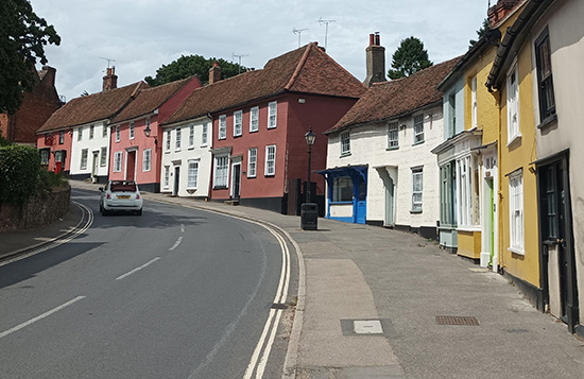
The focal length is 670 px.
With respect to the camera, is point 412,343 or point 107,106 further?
point 107,106

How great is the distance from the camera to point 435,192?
87.9 feet

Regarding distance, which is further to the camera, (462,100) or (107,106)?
(107,106)

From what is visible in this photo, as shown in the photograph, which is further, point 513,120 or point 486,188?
point 486,188

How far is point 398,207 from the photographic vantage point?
99.5ft

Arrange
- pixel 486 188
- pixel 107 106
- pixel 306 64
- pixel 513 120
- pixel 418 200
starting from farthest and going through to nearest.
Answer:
pixel 107 106
pixel 306 64
pixel 418 200
pixel 486 188
pixel 513 120

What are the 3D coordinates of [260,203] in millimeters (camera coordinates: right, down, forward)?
(-1912, 810, 41498)

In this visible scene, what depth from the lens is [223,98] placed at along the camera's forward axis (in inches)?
1896

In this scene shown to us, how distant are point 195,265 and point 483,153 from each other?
26.6 feet

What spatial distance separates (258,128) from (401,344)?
33650 mm

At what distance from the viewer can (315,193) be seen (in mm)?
38918

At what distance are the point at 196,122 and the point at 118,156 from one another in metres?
14.1

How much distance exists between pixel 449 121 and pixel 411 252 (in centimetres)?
492

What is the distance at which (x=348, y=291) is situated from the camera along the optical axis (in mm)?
14248

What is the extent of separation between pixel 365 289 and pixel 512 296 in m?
2.98

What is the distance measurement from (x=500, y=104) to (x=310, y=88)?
25164 millimetres

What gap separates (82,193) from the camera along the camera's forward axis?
1906 inches

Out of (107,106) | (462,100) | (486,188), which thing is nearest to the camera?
(486,188)

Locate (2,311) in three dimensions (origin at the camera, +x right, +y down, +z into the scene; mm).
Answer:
(-4750, 1987, 11322)

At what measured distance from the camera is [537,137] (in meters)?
12.2

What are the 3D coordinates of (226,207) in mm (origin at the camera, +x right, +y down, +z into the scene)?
(-4010, 1072, 41679)

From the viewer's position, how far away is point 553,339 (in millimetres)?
9858

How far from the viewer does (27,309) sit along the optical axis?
11537 mm
